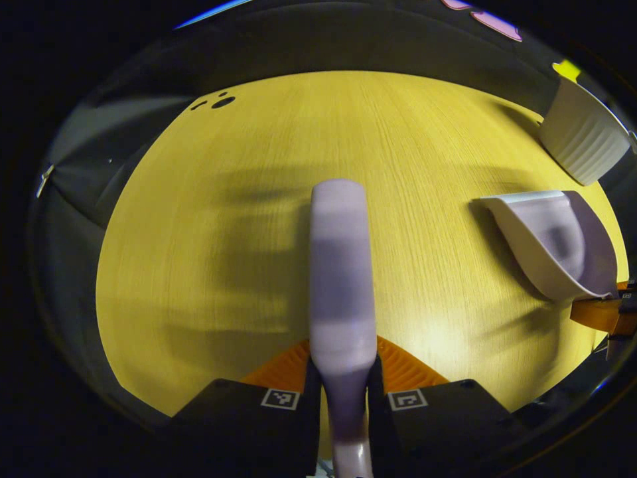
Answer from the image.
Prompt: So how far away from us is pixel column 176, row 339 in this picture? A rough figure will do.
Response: I'd estimate 15 centimetres.

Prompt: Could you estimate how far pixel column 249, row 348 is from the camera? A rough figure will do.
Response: Roughly 14 centimetres from the viewpoint.

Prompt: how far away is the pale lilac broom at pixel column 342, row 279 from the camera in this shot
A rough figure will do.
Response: Around 11 centimetres.

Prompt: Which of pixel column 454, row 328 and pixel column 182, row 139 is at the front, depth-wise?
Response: Pixel column 454, row 328 is closest.

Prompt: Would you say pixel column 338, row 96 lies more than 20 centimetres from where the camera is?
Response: yes

